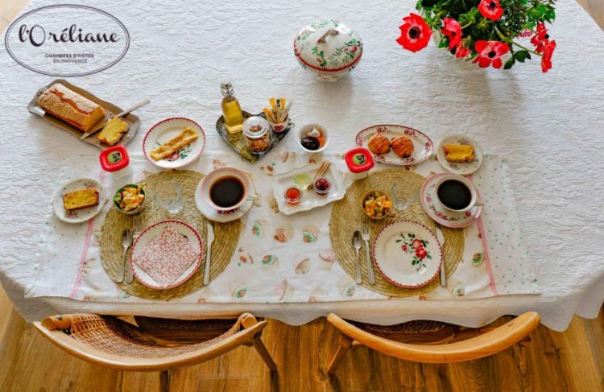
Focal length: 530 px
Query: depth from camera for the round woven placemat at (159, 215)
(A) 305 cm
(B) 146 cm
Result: B
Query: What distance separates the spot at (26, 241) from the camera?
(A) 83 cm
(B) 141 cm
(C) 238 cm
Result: B
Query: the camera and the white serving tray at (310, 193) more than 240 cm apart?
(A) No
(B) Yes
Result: A
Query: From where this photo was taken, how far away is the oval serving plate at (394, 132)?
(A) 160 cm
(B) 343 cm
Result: A
